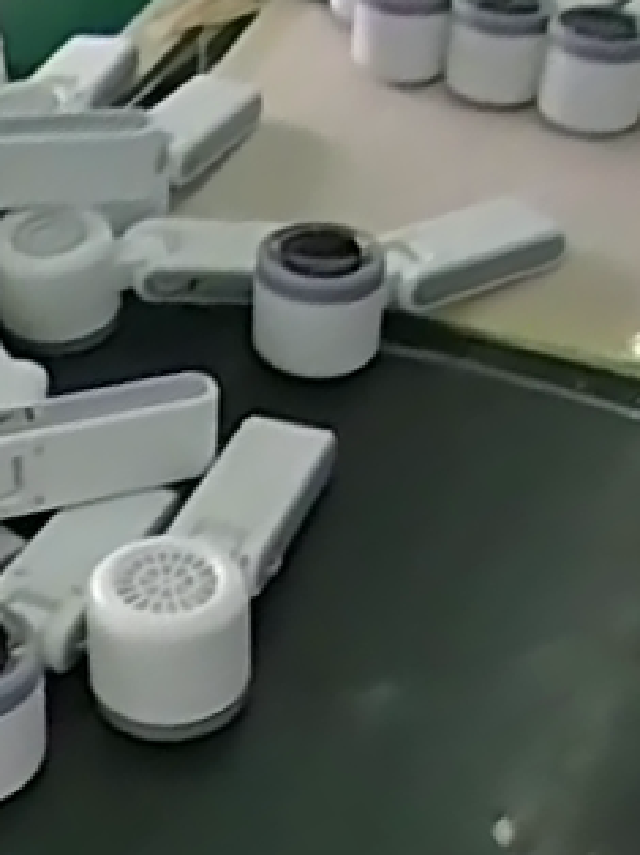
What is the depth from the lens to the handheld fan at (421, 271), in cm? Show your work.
Opposite edges: (250, 295), (561, 259)
True size across the view: about 14.4 cm
Apparent size = sqrt((561 - 250)^2 + (295 - 259)^2) = 313 px
Focal length: about 1600 px
Distance from the camera = focal length * true size / apparent size = 1600 * 14.4 / 313 = 73.6 cm
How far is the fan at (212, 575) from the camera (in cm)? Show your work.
Opposite edges: (254, 415), (133, 736)
True size across the view: about 13.2 cm
Apparent size = sqrt((254 - 133)^2 + (736 - 415)^2) = 343 px
Distance from the camera = focal length * true size / apparent size = 1600 * 13.2 / 343 = 61.6 cm
